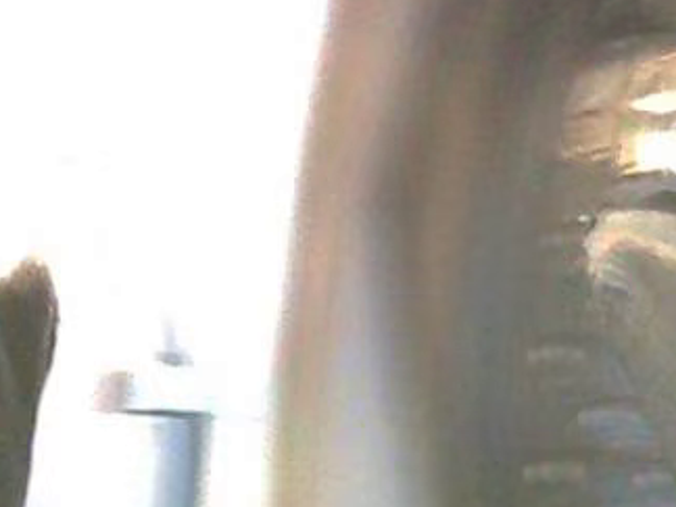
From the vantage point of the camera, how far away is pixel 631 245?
9.4 cm

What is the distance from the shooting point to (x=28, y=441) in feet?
0.266

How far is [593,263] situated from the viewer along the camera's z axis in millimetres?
103

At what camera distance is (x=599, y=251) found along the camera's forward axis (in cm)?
10.1
